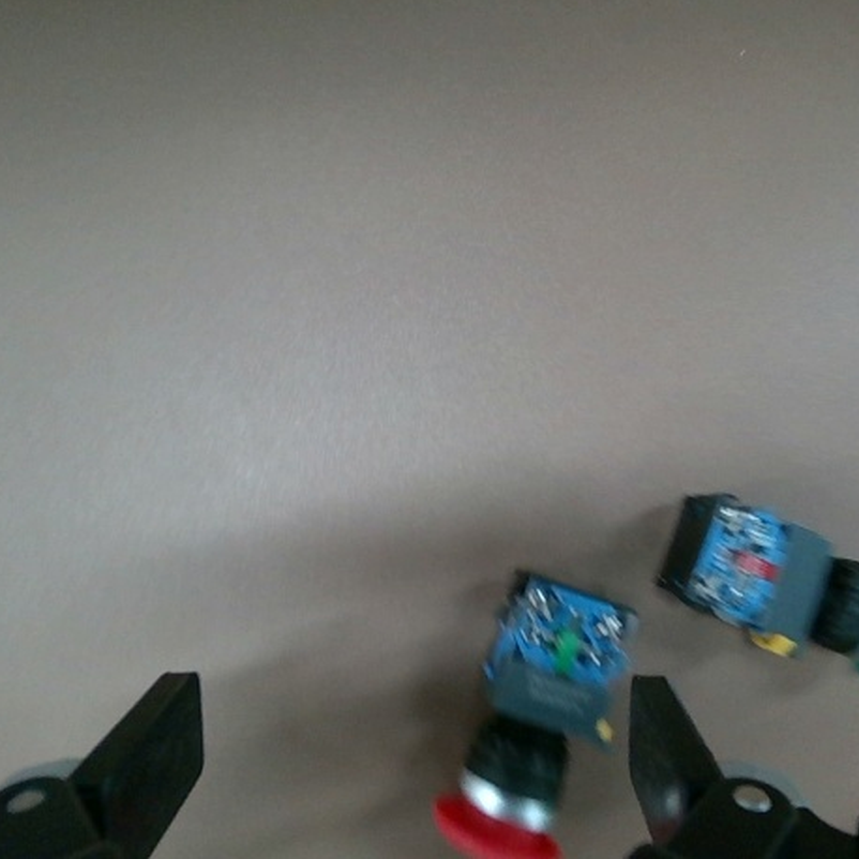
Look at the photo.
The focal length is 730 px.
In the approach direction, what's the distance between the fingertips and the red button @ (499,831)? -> 1.5 inches
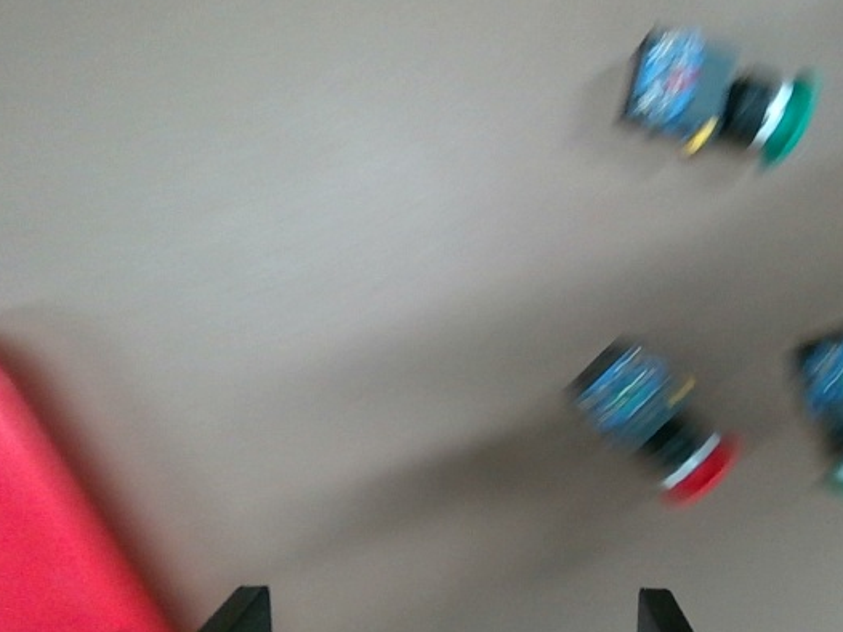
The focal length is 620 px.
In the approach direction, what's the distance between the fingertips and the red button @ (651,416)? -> 4.8 inches
